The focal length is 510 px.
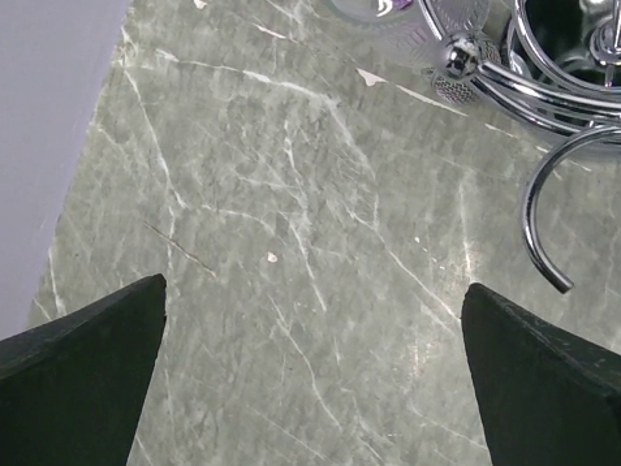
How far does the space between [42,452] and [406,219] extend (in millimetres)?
341

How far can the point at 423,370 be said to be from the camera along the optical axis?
402 millimetres

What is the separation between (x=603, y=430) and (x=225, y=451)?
0.48 m

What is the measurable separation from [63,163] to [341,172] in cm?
33.3

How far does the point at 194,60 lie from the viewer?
0.49 m

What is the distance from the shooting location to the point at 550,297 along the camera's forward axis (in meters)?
0.36

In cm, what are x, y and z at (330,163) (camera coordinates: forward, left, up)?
(43.3, -1.7, 5.9)

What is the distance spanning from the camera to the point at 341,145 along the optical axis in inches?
16.82

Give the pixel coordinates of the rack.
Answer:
[462,55]

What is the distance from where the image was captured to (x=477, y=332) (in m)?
0.13

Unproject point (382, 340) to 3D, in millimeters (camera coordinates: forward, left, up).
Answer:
(418, -59, -88)

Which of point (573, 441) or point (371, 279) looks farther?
point (371, 279)

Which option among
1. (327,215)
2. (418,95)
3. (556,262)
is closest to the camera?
(556,262)

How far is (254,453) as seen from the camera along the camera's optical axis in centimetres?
48.2

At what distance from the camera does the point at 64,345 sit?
0.10 m

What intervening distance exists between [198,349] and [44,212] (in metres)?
0.25

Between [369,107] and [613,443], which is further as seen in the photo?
[369,107]

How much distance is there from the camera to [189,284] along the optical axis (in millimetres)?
508
